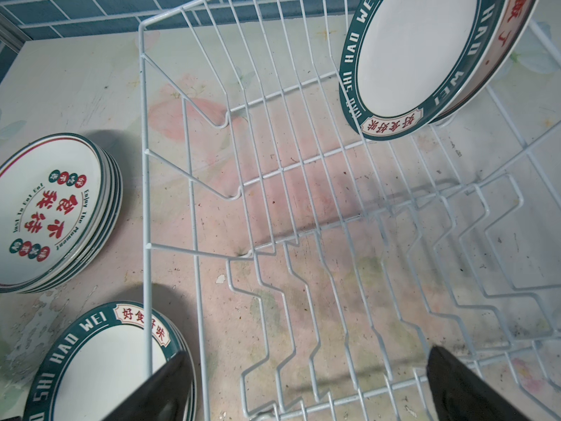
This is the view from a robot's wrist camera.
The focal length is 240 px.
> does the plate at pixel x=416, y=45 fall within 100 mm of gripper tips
No.
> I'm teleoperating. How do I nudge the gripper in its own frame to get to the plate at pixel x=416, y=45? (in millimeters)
Right: 116 mm; up: 130 mm; forward: 234 mm.
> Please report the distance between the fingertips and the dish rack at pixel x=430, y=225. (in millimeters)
223 mm.
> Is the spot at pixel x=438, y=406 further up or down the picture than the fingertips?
Down.
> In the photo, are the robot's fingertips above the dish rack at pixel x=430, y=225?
No.
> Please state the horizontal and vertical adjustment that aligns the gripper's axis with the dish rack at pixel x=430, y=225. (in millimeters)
Right: 138 mm; down: 32 mm.
